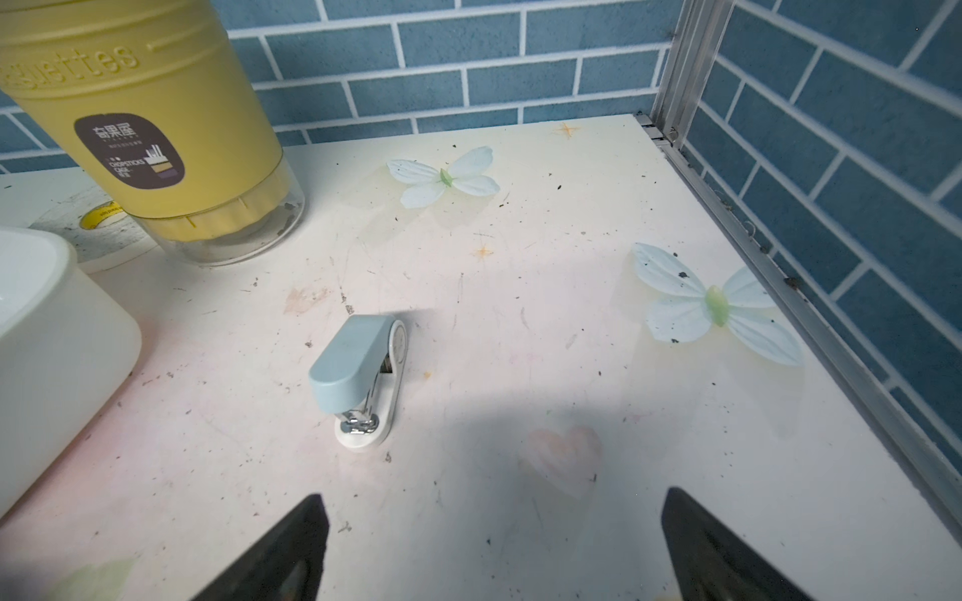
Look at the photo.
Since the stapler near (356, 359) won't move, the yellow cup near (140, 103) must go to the right in the image to meet it.
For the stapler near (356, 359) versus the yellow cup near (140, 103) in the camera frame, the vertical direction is down.
